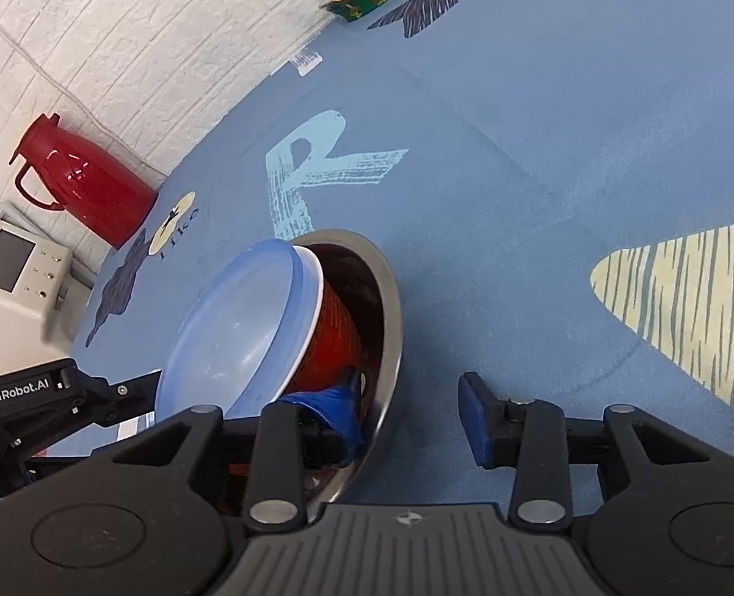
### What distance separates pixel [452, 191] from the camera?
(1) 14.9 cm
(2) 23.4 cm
(2)

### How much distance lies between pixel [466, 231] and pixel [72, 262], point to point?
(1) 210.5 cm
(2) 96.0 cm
(2)

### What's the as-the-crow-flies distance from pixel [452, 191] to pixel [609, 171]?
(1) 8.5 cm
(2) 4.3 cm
(1)

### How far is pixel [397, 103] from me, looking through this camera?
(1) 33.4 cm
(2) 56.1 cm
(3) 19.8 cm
(1)

